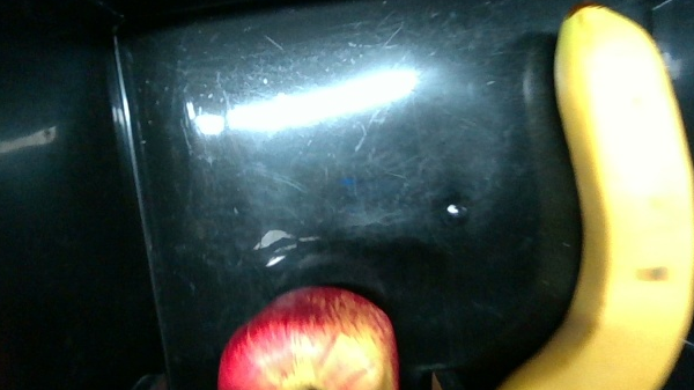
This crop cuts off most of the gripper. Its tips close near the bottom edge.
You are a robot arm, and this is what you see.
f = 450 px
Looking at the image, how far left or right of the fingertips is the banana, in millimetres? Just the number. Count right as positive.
120

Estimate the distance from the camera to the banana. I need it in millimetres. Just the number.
177

